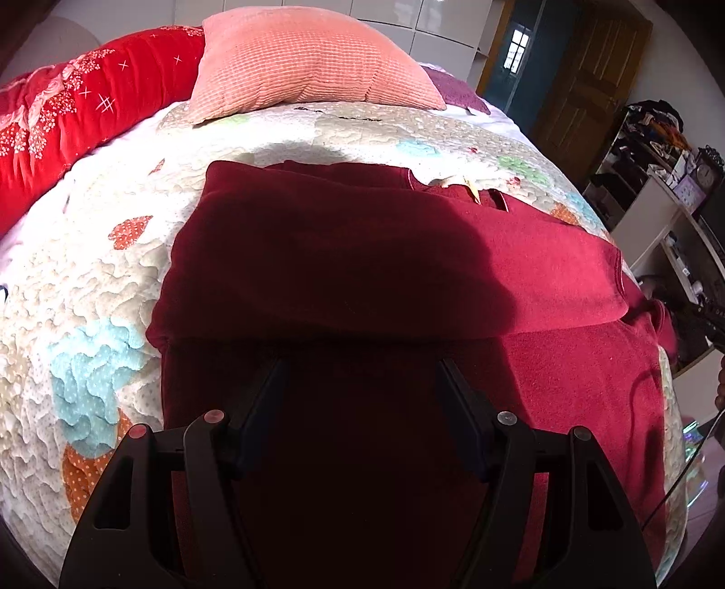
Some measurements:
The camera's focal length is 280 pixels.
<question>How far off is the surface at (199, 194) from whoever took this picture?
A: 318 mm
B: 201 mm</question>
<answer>B</answer>
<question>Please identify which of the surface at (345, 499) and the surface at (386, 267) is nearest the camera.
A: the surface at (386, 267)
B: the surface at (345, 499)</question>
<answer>B</answer>
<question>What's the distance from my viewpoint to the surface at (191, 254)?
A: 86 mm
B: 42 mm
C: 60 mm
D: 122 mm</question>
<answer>D</answer>
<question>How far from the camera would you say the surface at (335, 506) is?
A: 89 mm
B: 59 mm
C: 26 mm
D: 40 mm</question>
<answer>A</answer>
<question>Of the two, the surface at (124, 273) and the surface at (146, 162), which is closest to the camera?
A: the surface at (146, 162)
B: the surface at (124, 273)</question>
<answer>B</answer>
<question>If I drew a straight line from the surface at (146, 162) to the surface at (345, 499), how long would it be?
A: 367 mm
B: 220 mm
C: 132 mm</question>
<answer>A</answer>
